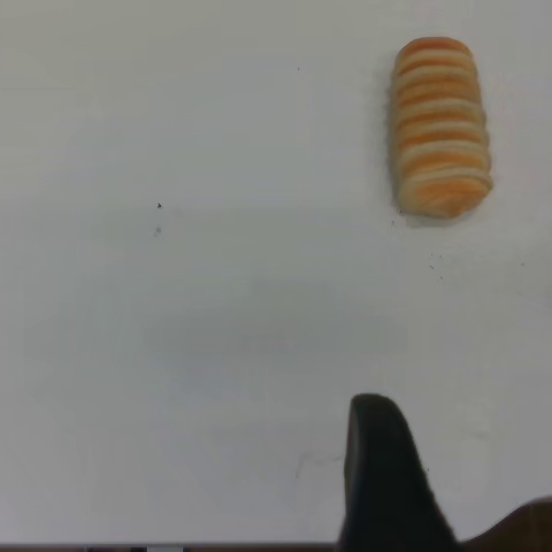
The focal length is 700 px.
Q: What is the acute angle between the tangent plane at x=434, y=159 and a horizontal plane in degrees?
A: 16°
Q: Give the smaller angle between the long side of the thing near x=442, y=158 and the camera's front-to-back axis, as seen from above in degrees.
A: 1°
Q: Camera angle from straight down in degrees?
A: 27°
